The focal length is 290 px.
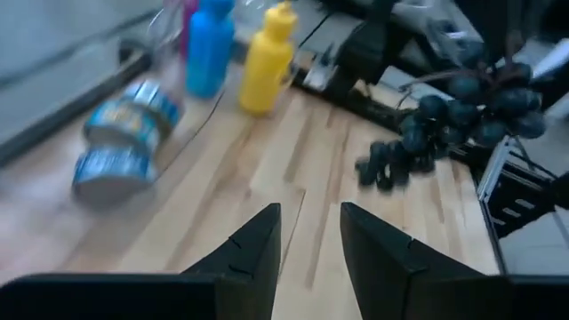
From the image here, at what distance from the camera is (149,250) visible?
336mm

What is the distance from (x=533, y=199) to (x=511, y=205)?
0.05m

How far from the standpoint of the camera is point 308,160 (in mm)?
524

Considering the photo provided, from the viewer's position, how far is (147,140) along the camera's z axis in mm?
355

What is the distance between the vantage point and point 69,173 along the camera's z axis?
366 millimetres

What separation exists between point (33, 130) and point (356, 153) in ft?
1.70

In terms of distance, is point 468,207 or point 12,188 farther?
point 468,207

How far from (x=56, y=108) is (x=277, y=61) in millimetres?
334

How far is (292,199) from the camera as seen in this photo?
0.45 m

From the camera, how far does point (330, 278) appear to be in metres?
0.38

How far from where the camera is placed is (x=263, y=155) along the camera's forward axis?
498 mm

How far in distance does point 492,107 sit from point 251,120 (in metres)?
0.42

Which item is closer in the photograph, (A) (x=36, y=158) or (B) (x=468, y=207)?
(A) (x=36, y=158)

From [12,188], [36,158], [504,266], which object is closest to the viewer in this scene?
[12,188]

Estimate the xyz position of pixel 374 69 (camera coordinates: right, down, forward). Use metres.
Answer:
(0.179, -0.190, 0.587)

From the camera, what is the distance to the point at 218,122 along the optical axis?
51.6 cm

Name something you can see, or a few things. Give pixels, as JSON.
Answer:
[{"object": "grapes", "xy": [444, 133]}]

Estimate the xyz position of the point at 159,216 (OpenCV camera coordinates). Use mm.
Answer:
(-163, 69, 367)
